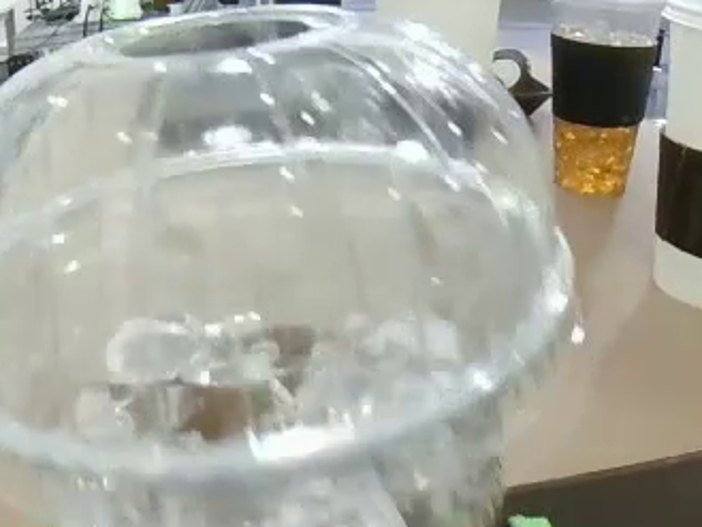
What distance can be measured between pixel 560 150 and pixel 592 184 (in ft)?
0.113

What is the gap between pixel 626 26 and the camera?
47.3 centimetres

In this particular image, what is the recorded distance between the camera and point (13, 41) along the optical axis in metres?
2.425

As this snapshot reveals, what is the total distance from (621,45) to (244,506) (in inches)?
18.88

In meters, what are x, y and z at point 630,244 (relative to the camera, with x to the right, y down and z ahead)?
(0.177, -0.013, 0.468)

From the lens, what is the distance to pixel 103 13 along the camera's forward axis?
89.03 inches

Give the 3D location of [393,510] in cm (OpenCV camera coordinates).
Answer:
(0.5, 2.7, 8.0)

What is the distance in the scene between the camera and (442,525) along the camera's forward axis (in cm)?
8.3

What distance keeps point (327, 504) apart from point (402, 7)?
1.369ft

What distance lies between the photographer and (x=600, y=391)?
329 mm

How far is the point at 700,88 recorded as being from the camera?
347mm

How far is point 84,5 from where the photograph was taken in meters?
2.301

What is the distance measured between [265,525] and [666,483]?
0.203m

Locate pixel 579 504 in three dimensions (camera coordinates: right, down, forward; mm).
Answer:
(74, 78, 234)

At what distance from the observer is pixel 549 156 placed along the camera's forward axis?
617 millimetres

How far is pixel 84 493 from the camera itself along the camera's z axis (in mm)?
73
